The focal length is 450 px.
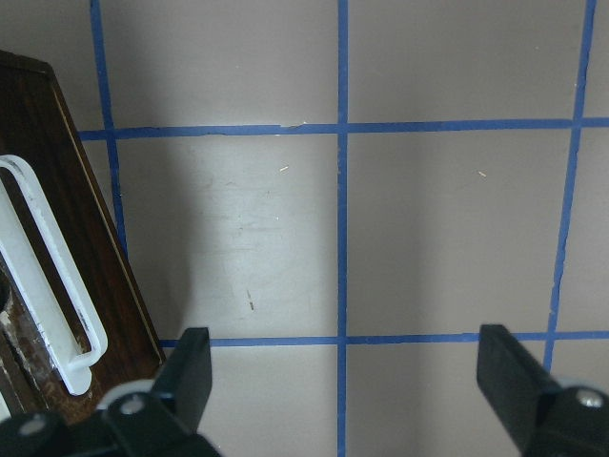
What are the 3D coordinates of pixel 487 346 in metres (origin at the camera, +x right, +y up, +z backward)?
(0.056, -0.036, -0.135)

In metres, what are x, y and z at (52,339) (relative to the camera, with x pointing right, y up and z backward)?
(-0.182, -0.080, -0.325)

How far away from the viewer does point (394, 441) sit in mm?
535

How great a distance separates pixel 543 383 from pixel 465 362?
43.7 centimetres

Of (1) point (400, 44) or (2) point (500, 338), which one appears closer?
(2) point (500, 338)

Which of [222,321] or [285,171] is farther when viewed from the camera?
[222,321]

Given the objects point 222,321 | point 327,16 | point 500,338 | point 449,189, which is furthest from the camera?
point 222,321

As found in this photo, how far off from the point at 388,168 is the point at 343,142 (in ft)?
0.175

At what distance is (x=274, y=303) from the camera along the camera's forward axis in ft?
1.621

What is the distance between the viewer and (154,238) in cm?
47.7

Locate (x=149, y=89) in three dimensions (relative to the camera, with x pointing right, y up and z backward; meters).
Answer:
(-0.153, 0.137, -0.441)

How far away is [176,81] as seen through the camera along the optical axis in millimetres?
438

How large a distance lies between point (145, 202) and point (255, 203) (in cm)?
11.5

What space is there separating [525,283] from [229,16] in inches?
16.29

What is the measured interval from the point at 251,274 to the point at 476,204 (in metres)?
0.250

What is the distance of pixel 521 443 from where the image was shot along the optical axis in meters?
0.111

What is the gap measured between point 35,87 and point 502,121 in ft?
1.453

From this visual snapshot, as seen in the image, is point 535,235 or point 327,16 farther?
point 535,235

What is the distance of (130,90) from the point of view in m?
0.441

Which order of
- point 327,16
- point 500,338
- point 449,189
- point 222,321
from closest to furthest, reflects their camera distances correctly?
point 500,338 < point 327,16 < point 449,189 < point 222,321

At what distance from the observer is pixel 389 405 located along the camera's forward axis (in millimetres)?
524

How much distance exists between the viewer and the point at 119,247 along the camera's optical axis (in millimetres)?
470

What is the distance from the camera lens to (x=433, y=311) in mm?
495
